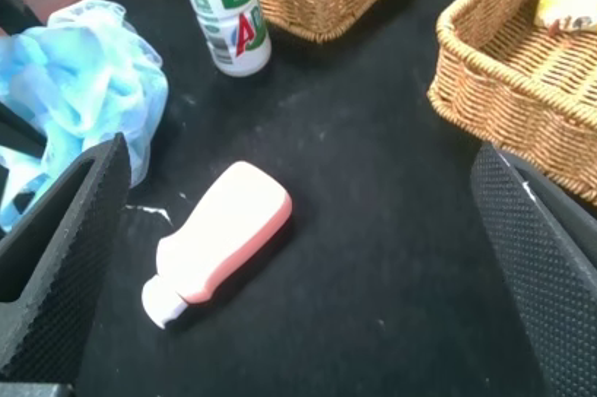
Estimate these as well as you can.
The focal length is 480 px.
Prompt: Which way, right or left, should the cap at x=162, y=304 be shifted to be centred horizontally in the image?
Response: right

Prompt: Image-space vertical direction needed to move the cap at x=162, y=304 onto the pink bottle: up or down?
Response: up

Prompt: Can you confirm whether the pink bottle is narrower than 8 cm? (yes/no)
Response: yes

